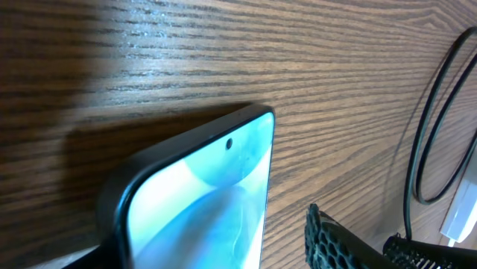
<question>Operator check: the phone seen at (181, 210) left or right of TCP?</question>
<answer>The phone seen at (181, 210)? left.</answer>
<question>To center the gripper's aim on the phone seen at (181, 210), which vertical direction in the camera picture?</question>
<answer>Shift up.</answer>
